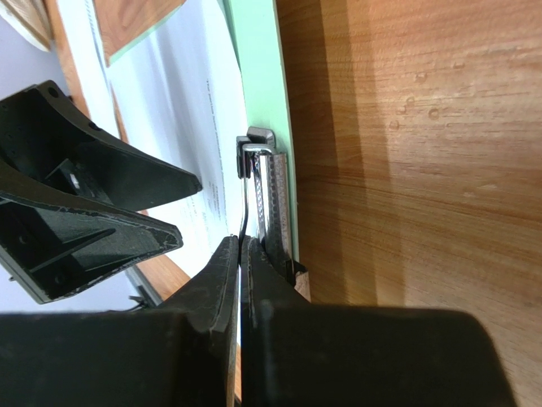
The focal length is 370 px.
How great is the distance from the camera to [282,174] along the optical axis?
0.118 metres

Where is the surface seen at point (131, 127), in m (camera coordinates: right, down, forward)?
(-0.145, -0.079, 0.367)

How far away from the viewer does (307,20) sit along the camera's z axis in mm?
119

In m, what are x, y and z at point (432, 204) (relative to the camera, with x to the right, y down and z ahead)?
(0.044, 0.000, 0.105)

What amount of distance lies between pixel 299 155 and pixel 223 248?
0.049m

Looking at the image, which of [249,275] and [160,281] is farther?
[160,281]

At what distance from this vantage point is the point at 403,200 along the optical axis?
0.113m

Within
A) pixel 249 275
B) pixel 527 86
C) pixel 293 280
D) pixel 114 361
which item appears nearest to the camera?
pixel 114 361

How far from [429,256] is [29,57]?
35.01 inches

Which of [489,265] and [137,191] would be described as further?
[137,191]

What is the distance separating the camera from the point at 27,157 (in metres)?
0.204

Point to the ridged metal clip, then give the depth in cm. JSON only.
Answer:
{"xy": [272, 203], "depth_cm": 12.0}

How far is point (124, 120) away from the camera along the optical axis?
38.1 cm

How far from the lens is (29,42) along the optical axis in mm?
710

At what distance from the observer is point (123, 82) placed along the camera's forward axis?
0.334m

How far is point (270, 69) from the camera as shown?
0.402 feet

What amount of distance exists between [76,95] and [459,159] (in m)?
0.726
